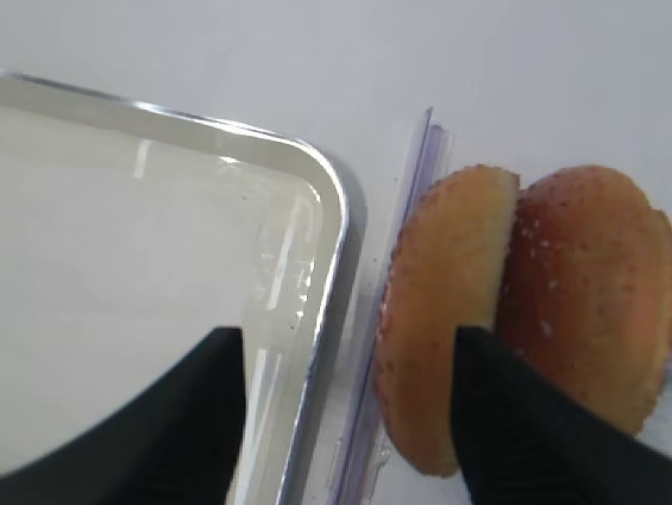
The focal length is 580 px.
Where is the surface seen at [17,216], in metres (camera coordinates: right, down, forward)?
(-0.132, -0.015, 0.246)

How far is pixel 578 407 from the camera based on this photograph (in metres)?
0.087

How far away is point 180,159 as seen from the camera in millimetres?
246

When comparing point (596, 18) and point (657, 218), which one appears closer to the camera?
point (657, 218)

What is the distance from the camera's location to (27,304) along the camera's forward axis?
245mm

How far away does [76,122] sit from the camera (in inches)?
9.76

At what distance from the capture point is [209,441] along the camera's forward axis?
9.5 cm

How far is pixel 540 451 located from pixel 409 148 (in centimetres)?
18.4

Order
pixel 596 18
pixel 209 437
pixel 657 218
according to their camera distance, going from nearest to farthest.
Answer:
pixel 209 437, pixel 657 218, pixel 596 18

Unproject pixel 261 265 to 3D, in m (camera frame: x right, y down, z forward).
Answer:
(-0.031, 0.005, 0.242)

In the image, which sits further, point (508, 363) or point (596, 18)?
point (596, 18)

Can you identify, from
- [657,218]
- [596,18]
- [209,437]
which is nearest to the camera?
[209,437]

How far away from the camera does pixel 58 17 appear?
9.84 inches

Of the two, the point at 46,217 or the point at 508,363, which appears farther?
the point at 46,217

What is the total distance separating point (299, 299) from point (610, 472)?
0.599 ft

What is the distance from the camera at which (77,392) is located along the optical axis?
243mm

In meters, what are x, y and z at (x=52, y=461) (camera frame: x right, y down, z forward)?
(-0.034, 0.025, 0.071)

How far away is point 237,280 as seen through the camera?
24.0 cm

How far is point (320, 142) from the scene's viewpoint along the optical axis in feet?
0.808

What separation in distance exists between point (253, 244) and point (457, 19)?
12.7 centimetres

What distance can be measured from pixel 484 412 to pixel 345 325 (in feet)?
0.474

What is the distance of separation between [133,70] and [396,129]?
0.114 m

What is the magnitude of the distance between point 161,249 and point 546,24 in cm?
18.3
